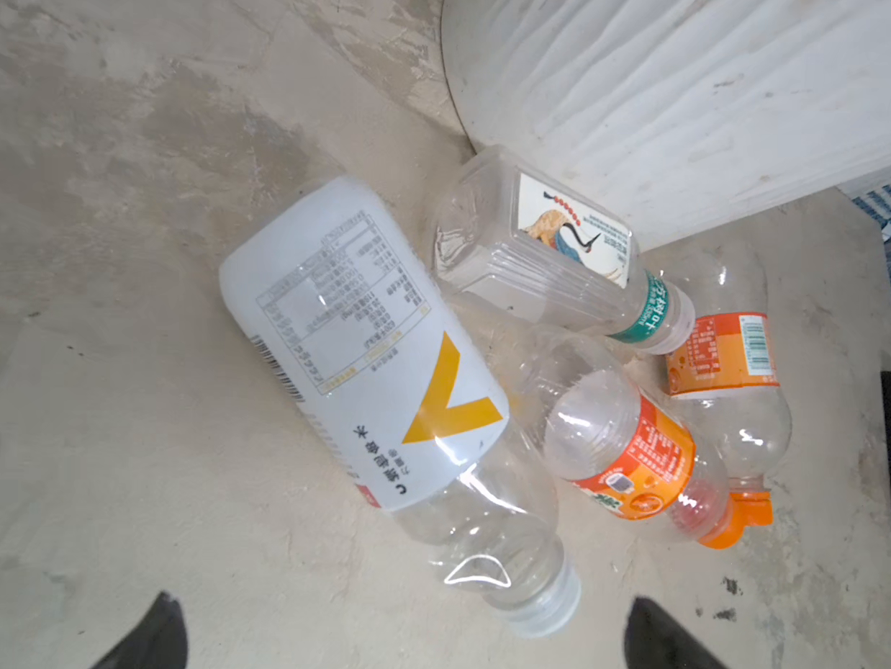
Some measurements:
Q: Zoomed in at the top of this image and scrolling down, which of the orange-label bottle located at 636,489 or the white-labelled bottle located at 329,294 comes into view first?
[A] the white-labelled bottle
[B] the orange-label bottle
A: [A]
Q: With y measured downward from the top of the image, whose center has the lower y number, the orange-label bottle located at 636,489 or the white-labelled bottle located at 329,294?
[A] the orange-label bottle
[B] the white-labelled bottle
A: [B]
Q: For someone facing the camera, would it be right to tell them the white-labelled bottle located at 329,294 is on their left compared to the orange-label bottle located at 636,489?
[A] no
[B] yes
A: [A]
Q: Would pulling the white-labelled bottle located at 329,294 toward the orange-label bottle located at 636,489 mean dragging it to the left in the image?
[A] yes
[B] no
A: [B]
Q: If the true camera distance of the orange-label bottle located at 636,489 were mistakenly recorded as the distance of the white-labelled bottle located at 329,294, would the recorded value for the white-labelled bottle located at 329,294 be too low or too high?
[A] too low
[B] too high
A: [B]
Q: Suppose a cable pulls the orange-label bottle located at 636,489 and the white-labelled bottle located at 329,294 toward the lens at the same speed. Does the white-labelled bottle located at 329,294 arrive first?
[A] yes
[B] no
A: [A]
